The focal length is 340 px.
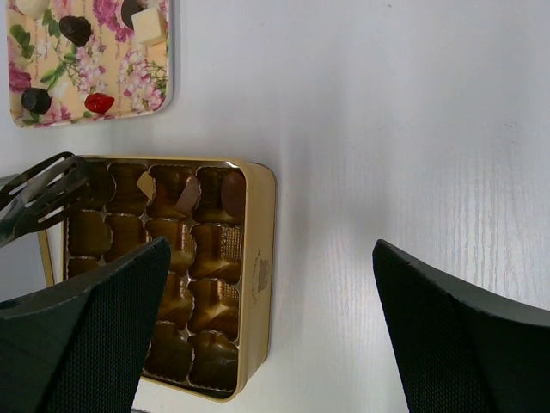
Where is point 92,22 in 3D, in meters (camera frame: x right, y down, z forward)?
(-0.188, -0.187, 0.340)

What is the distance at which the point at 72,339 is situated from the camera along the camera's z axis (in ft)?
0.260

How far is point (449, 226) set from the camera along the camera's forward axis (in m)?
0.242

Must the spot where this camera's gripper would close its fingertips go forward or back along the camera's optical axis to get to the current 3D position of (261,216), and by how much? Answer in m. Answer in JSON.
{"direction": "forward", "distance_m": 0.107}

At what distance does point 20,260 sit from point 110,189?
8.14 inches

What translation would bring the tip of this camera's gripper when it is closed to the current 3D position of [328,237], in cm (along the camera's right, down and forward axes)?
(4.5, 0.8, 12.3)

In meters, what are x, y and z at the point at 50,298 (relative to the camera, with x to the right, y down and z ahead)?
(-0.054, 0.022, 0.080)

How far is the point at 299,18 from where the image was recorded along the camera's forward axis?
0.893ft

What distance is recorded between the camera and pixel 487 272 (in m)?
0.235

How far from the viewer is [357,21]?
25.7 cm

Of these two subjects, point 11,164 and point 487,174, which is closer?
point 487,174

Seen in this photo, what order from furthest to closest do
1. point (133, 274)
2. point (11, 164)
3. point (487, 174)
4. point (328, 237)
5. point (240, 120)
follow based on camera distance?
point (11, 164) → point (240, 120) → point (328, 237) → point (487, 174) → point (133, 274)

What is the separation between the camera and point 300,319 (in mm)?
283

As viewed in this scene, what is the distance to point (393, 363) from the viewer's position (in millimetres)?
259

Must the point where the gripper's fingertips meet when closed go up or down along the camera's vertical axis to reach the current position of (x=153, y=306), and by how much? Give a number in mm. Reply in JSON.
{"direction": "down", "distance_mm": 21}

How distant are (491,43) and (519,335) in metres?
0.239

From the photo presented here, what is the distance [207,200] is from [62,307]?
0.637ft

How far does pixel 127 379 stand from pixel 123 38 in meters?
0.329

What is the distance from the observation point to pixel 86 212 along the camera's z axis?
0.297m

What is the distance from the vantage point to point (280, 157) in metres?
0.283

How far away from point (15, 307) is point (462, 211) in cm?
25.3

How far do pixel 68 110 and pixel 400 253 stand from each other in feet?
1.237

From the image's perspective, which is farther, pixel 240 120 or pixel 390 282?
pixel 240 120

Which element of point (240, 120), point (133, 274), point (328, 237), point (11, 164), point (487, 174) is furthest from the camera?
point (11, 164)

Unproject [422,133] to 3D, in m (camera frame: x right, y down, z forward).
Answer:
(0.107, -0.053, 0.245)

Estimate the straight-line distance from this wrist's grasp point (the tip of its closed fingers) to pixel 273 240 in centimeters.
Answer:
13.8

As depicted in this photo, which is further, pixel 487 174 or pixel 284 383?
pixel 284 383
